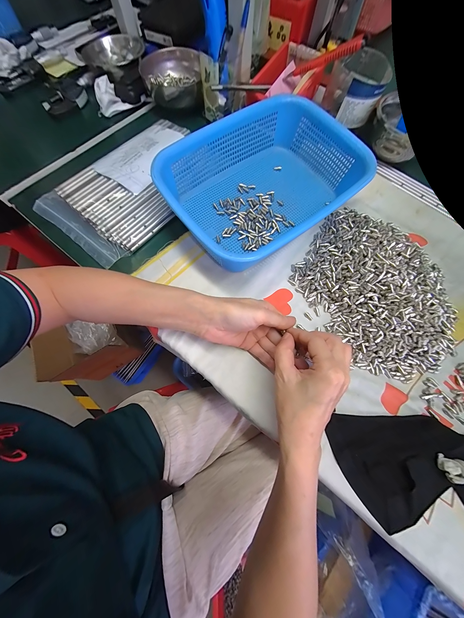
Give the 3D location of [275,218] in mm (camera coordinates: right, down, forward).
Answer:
(70, -148, 331)

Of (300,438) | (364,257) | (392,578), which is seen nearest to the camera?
(300,438)

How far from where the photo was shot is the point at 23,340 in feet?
0.71

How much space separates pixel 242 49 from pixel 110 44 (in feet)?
1.10

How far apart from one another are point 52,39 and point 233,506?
114.9 centimetres

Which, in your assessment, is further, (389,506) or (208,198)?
(208,198)

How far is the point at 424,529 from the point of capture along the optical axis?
0.682ft

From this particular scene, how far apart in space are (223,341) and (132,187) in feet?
0.96

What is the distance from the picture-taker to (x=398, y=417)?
0.795 ft

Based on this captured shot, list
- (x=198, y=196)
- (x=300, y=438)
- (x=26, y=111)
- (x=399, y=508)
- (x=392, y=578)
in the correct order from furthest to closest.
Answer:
(x=392, y=578) > (x=26, y=111) > (x=198, y=196) > (x=399, y=508) > (x=300, y=438)

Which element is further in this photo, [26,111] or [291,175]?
[26,111]

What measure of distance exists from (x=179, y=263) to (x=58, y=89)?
18.77 inches

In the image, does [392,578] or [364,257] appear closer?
[364,257]

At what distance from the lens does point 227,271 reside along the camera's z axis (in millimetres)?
306

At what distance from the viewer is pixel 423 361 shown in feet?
0.86

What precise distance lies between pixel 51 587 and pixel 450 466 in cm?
36.2

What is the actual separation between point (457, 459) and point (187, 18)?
815mm

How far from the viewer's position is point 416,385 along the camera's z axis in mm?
256

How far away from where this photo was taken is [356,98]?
1.114 ft

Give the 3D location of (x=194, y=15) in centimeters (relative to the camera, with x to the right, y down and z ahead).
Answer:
(-7.1, -55.9, 38.6)

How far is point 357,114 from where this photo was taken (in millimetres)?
361

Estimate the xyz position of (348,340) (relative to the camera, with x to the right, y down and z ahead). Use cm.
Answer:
(15.3, 4.2, 26.7)

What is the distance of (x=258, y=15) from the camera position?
358mm
